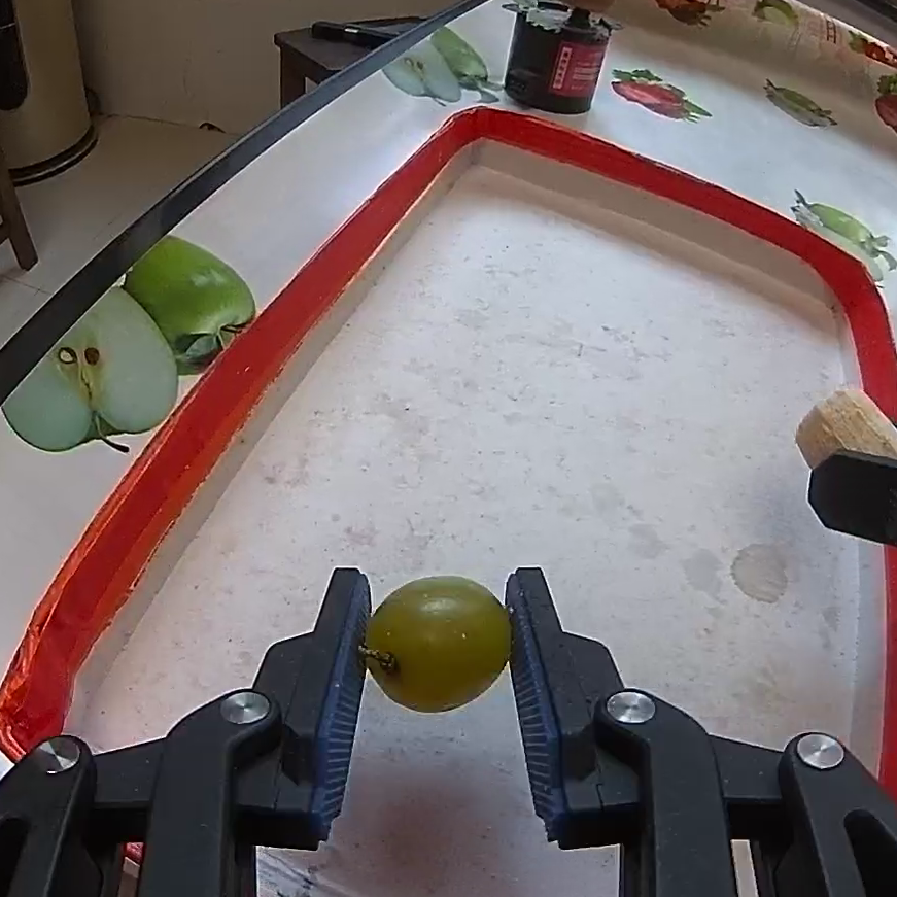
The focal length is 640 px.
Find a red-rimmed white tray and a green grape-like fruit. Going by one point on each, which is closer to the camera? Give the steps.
Red-rimmed white tray: pixel (869, 325), depth ~ 22.8 cm
Green grape-like fruit: pixel (439, 645), depth ~ 10.4 cm
Compare the depths: 10.4 < 22.8
Closer to the camera: green grape-like fruit
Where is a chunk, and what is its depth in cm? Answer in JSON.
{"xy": [843, 423], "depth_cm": 13.6}
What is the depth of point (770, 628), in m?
0.159
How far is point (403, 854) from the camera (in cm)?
11.6
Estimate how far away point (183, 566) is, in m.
0.152
